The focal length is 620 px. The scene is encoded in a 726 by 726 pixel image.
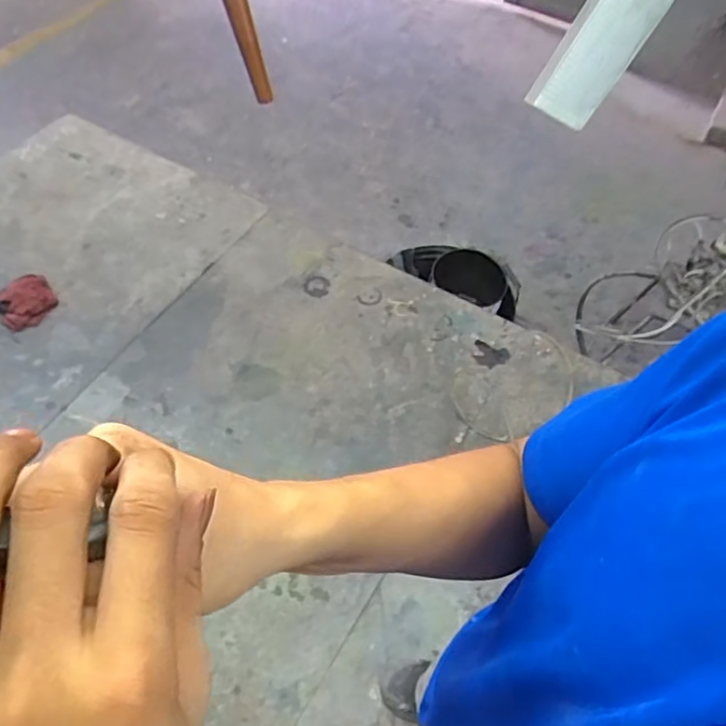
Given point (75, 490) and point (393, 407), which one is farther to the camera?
point (393, 407)

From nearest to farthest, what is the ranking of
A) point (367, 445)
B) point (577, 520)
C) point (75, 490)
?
point (75, 490), point (577, 520), point (367, 445)

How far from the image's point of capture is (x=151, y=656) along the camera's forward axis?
175 millimetres

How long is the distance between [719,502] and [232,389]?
5.379 feet

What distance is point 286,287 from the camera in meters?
2.011

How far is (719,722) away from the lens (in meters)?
0.207

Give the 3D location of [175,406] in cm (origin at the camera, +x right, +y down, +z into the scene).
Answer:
(-51.7, 12.0, 177.3)

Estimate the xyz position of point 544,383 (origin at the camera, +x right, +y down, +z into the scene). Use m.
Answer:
(0.533, 0.059, 1.774)

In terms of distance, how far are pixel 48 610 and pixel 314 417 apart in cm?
158.3

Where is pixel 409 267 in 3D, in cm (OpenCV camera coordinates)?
(19.3, -39.2, 249.8)

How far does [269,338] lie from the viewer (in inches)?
75.13

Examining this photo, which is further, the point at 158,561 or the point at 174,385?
the point at 174,385

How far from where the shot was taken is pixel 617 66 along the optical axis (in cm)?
56.3

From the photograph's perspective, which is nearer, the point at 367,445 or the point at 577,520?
the point at 577,520

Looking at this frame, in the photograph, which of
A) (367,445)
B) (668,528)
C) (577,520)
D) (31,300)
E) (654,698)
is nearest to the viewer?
(654,698)

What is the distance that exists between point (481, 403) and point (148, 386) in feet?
3.184

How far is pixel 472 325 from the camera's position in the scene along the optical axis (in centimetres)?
189.9

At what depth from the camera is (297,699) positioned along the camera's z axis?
1392 mm

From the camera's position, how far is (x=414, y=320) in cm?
191.7

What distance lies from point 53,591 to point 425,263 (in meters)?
2.383

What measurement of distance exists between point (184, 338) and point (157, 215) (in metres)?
0.555

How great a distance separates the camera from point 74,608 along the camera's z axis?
0.175m

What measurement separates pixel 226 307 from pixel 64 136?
109.2 cm
